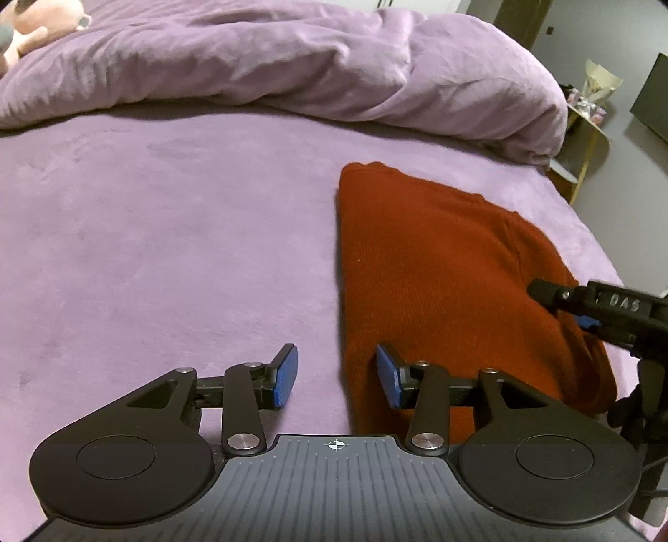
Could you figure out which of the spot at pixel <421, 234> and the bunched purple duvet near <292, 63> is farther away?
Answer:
bunched purple duvet near <292, 63>
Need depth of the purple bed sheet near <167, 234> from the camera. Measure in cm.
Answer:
22.3
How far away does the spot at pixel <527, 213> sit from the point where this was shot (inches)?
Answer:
15.5
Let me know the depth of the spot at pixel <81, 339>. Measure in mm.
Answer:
149
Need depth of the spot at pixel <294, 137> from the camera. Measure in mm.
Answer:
370
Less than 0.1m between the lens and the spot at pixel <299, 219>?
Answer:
no
